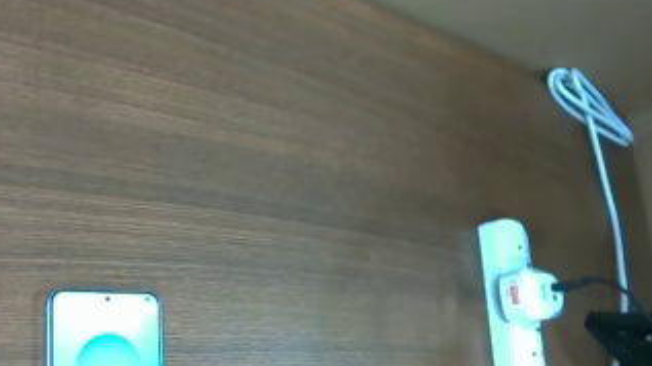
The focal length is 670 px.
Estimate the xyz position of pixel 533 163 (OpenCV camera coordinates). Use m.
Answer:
(0.240, -0.021, 0.784)

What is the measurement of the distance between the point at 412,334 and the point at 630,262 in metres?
0.450

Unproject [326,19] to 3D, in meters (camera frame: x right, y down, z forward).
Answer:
(-0.001, -0.144, 0.610)

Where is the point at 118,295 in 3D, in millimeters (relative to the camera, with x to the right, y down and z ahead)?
(-126, 68, 396)

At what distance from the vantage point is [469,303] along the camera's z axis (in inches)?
24.93

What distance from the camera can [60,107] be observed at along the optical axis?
41.6 cm

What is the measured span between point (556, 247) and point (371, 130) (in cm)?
30.1

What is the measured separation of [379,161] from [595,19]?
0.319 meters

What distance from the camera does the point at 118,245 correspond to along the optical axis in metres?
0.414

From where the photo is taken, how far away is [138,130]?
449 mm

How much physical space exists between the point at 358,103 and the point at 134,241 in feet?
0.861

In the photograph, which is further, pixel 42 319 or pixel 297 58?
pixel 297 58

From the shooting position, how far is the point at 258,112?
1.719 ft

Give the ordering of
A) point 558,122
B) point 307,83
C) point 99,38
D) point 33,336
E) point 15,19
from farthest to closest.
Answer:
point 558,122
point 307,83
point 99,38
point 15,19
point 33,336

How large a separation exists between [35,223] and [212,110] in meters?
0.160

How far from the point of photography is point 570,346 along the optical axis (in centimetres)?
73.1

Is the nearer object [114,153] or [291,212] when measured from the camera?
[114,153]

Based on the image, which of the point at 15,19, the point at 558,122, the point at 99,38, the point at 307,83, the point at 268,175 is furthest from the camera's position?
the point at 558,122

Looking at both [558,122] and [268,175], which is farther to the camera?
[558,122]

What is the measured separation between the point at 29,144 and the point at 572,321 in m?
0.603

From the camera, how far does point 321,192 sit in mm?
545

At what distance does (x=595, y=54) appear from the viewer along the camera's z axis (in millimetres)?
817

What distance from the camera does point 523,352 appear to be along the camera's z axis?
2.066 ft
